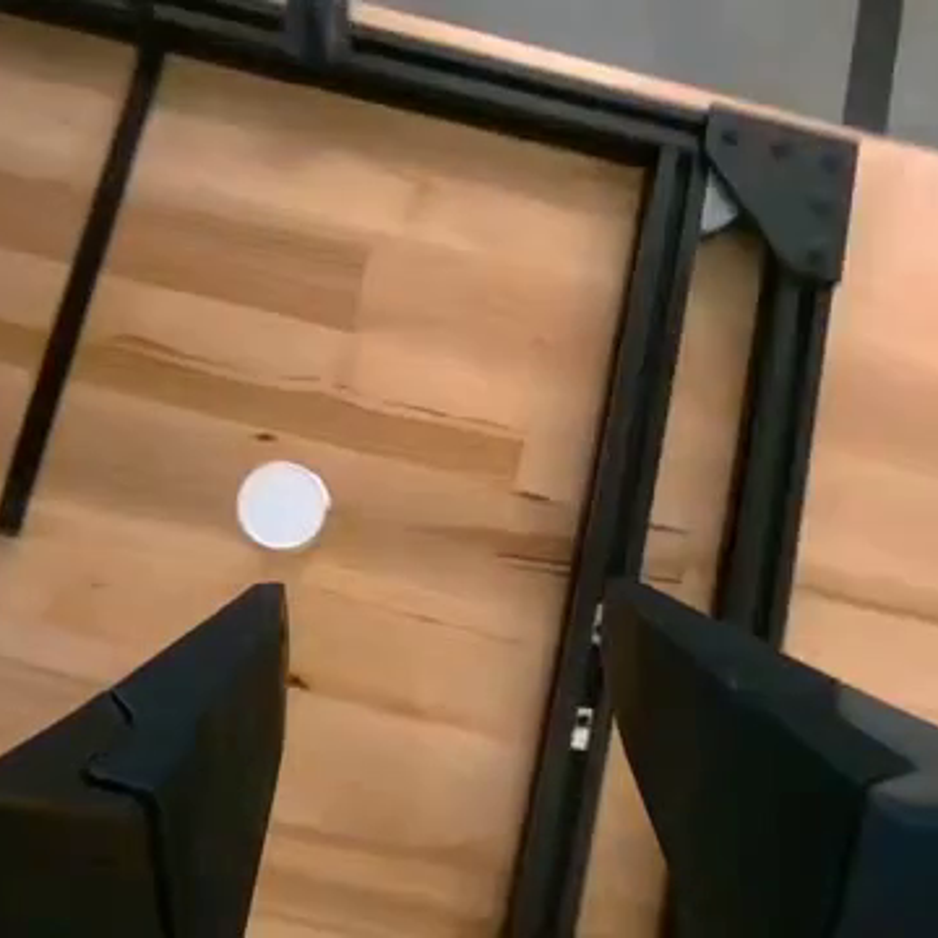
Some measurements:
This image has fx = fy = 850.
The physical width of the white-capped bottle located at (285, 509) comes out to 3 centimetres.
